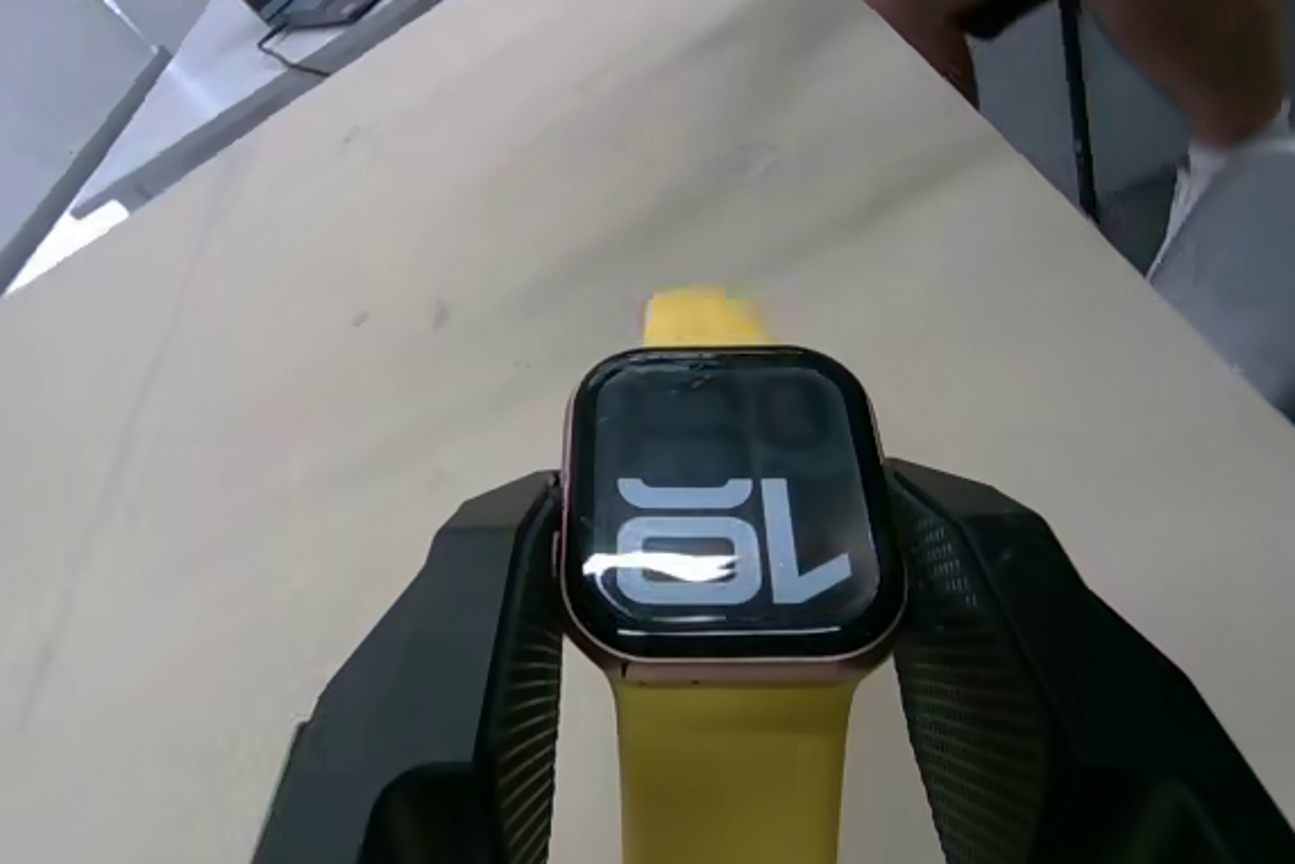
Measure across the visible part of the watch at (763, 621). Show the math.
Real size ≈ 3.0 cm
Edges: (565, 621), (896, 621)
Apparent size = 896 − 565 = 331 px
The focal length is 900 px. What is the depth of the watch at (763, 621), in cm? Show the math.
Distance from the camera = focal length × real size ÷ apparent size = 900 × 3.0 ÷ 331 = 8.2 cm
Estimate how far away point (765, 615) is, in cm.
7.9
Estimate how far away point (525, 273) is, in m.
0.349
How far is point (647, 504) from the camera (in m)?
0.088
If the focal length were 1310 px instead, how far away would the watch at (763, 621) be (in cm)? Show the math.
Distance from the camera = focal length × real size ÷ apparent size = 1310 × 3.0 ÷ 331 = 11.9 cm
